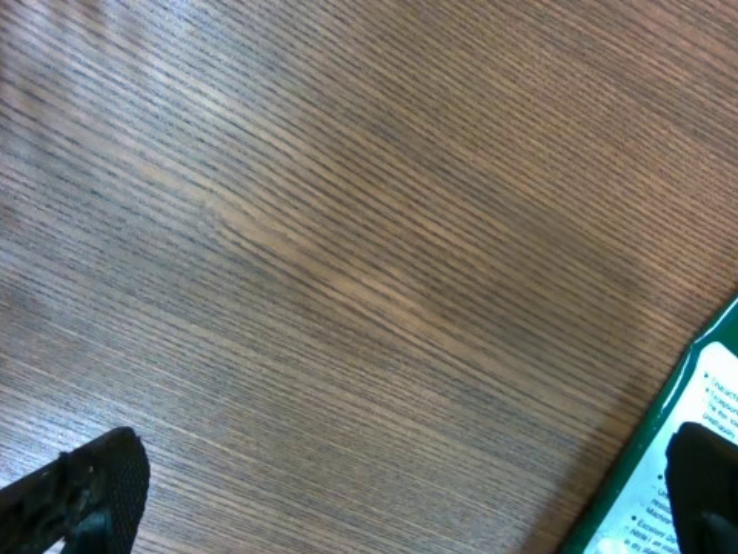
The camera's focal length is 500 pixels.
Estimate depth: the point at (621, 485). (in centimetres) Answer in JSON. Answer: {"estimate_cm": 16.1}
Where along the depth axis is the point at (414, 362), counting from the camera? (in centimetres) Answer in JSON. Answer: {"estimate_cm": 15.5}
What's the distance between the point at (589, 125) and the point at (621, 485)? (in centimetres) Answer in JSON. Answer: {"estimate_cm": 11.9}
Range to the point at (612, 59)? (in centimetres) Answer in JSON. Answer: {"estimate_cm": 14.6}
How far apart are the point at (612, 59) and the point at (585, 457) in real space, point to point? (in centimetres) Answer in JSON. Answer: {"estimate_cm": 12.7}
